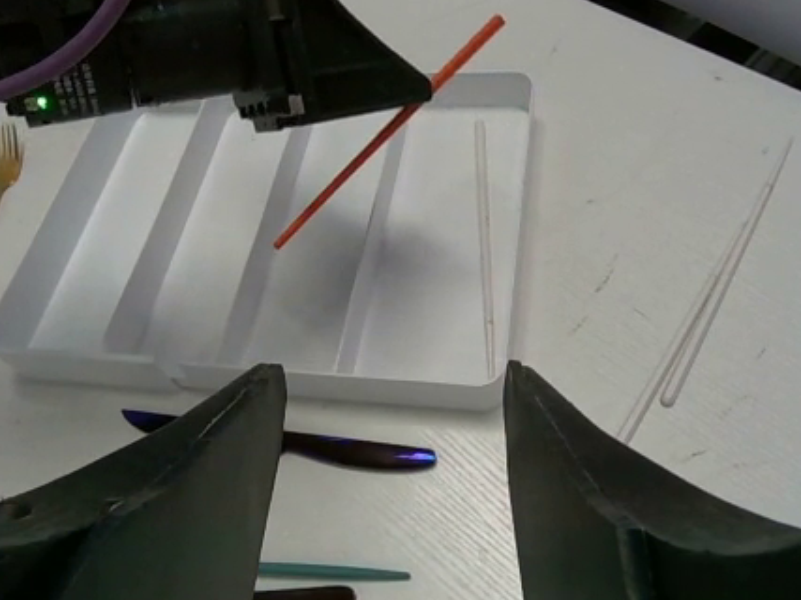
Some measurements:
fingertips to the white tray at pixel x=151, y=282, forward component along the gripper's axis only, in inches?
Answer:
11 in more.
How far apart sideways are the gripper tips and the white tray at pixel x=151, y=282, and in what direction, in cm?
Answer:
20 cm to the left or so.
